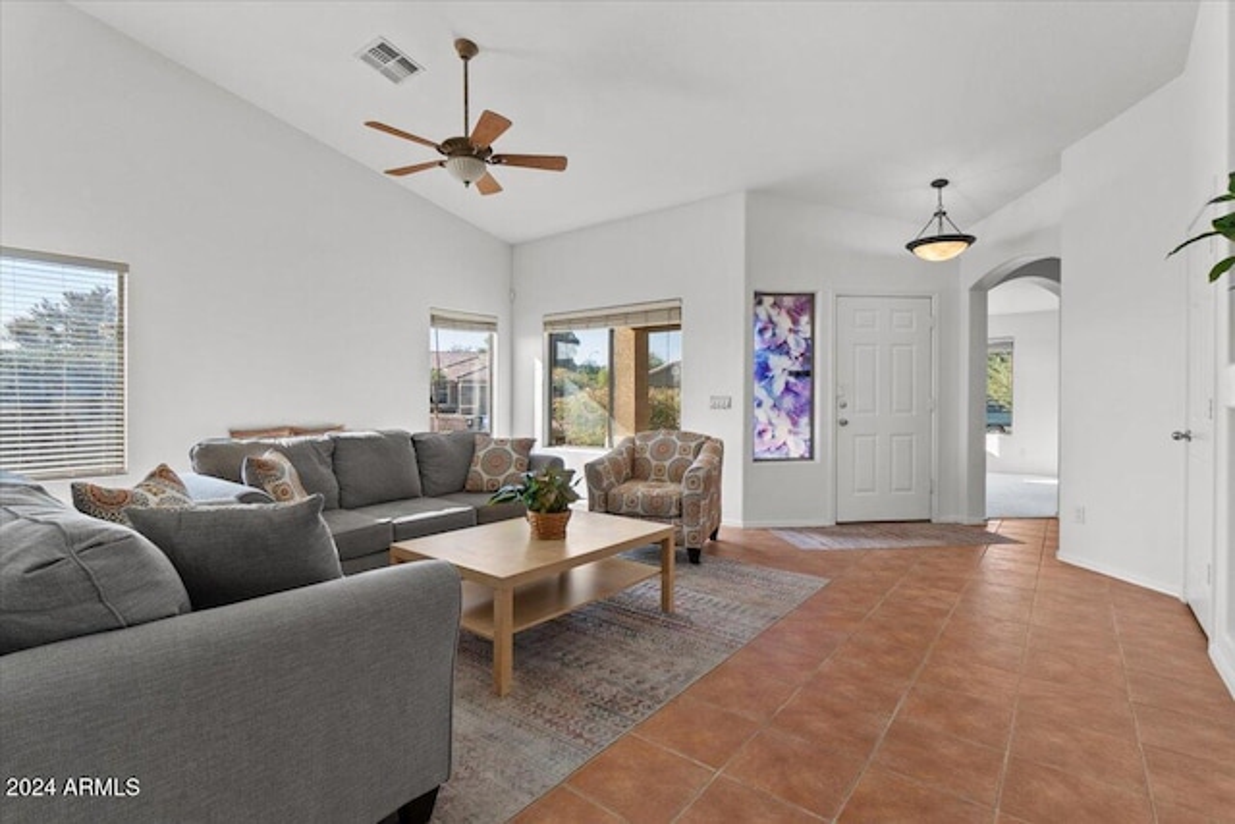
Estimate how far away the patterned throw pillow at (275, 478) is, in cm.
305.7
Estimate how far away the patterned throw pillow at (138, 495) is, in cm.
182.7
